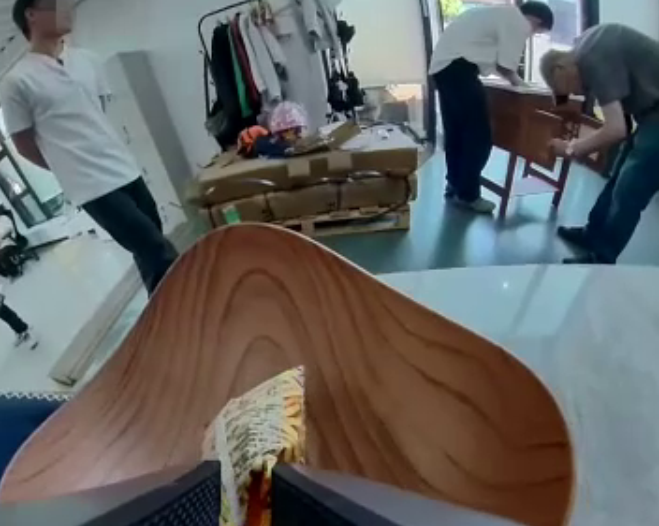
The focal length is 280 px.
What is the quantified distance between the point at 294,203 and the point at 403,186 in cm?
59.3

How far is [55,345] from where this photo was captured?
1486mm

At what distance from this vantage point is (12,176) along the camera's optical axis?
2.918 meters

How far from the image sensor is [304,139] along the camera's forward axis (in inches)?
66.56

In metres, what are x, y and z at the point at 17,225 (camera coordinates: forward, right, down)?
(3.218, -5.334, -1.043)

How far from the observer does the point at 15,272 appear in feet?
9.130

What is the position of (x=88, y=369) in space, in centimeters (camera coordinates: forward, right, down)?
(112.4, -131.7, 54.9)

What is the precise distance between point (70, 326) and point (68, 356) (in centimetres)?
51.9

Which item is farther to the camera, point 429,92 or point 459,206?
point 429,92

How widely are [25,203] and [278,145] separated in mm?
5121

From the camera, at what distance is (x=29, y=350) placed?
1.459 m

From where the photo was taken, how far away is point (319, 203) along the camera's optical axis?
163.6cm

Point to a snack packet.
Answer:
(261, 429)

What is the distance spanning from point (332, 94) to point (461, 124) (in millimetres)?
947

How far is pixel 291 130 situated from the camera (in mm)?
1718

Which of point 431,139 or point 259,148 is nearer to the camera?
point 259,148

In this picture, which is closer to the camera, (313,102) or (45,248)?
(313,102)

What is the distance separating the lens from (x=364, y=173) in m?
1.527
